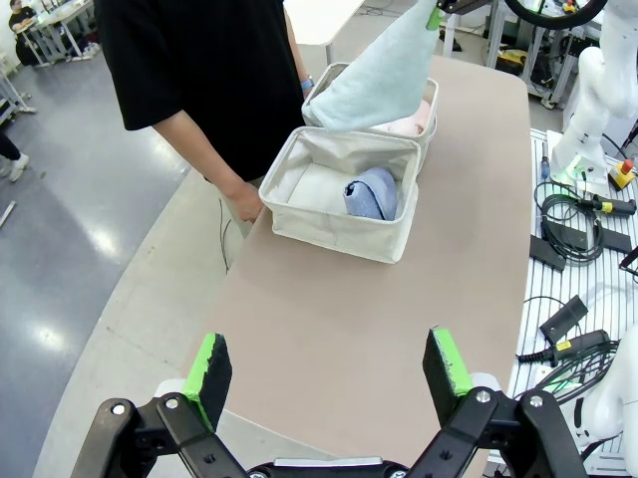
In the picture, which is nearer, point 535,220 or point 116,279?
point 535,220

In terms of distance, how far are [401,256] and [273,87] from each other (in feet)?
1.528

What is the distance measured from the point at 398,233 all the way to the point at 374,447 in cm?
37.6

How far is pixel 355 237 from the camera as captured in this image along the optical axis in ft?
2.193

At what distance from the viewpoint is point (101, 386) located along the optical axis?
4.844ft

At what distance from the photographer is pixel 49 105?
9.630 feet

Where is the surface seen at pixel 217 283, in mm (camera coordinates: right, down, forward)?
(-491, 197, 1703)

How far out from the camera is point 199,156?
2.390 ft

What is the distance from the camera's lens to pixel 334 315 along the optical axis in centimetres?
66.6

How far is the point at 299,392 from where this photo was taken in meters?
0.599

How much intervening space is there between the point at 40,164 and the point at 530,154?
11.165ft

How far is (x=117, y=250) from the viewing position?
1877 millimetres

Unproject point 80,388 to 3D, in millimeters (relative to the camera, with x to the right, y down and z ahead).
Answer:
(-1236, 758, 1474)

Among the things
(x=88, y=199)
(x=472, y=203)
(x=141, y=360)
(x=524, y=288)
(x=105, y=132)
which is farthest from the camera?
(x=105, y=132)

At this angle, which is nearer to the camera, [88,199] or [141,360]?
[141,360]

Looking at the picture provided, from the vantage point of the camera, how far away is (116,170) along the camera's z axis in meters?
2.222

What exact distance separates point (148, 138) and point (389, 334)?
2.380 meters
